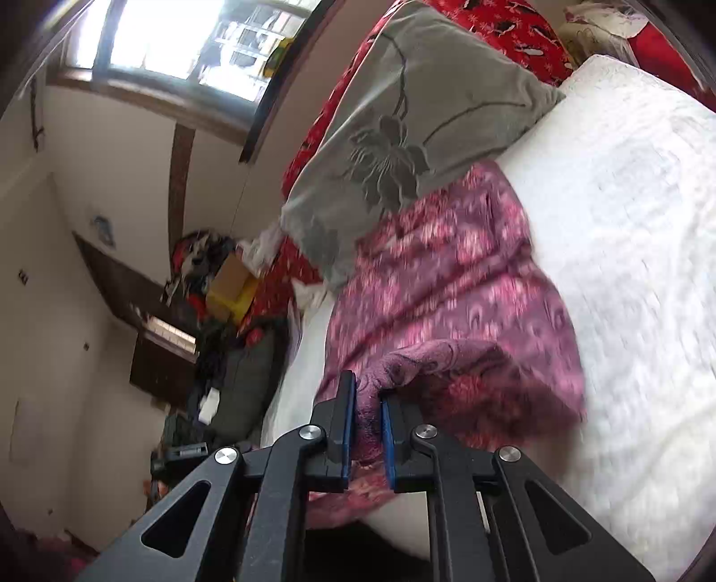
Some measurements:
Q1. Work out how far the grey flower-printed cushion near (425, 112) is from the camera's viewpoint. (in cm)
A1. 32.4

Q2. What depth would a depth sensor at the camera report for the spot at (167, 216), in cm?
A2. 106.1

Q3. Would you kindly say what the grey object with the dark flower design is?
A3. A cushion or pillow

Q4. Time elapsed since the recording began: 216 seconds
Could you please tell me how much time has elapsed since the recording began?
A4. 216 seconds have elapsed since the recording began.

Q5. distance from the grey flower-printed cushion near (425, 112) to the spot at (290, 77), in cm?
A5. 55.1

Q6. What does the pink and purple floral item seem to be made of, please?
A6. Fabric

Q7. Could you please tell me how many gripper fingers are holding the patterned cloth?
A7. Two gripper fingers are holding the cloth.

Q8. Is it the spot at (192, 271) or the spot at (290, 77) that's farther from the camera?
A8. spot at (192, 271)

